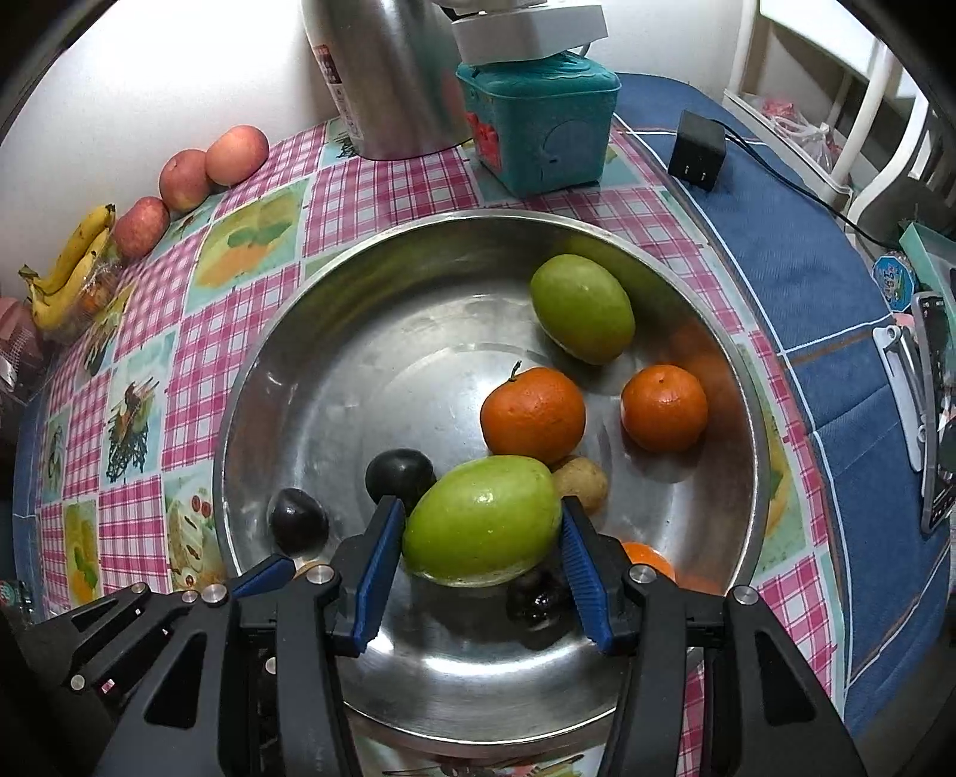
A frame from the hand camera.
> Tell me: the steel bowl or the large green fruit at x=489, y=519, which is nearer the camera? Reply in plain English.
It's the large green fruit.
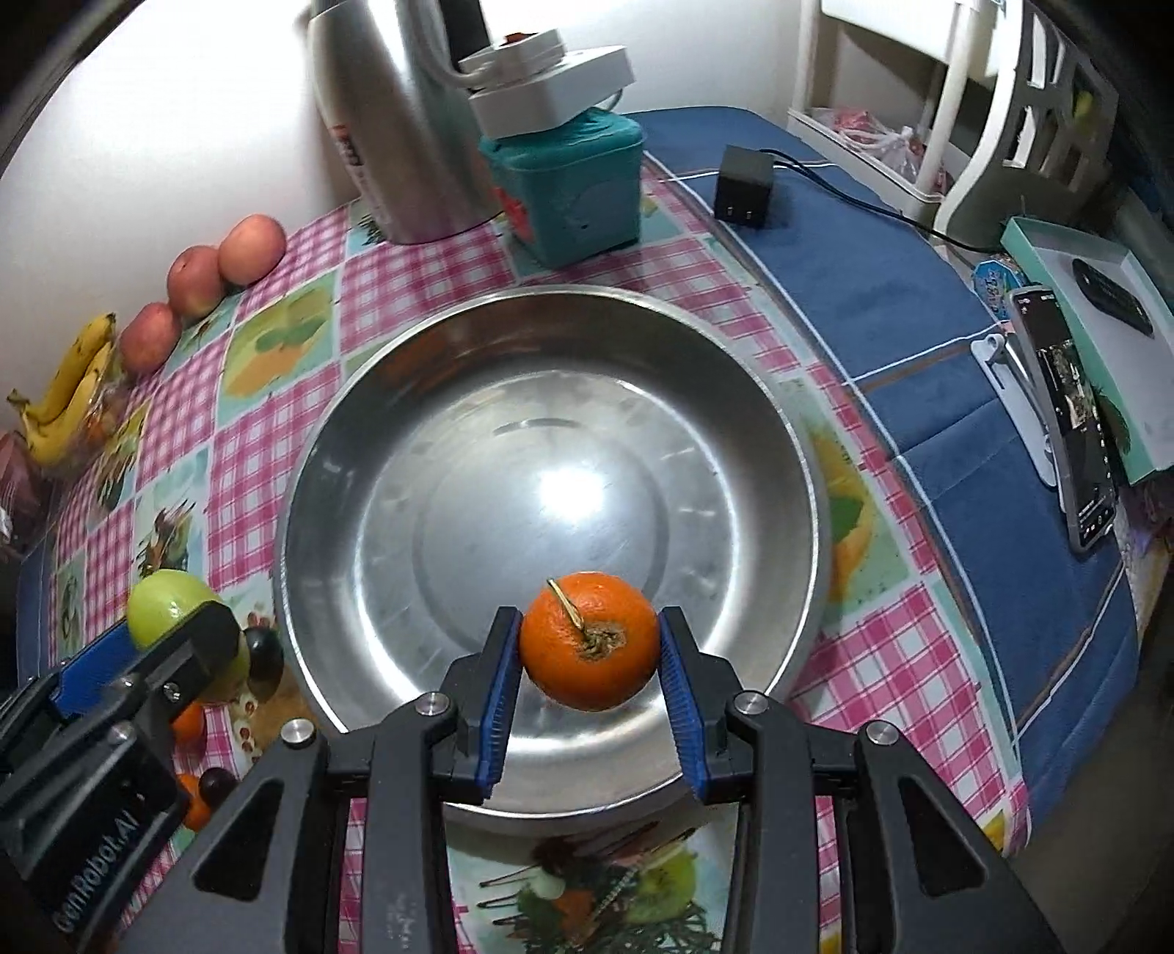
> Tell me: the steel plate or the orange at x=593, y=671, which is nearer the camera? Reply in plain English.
It's the orange.
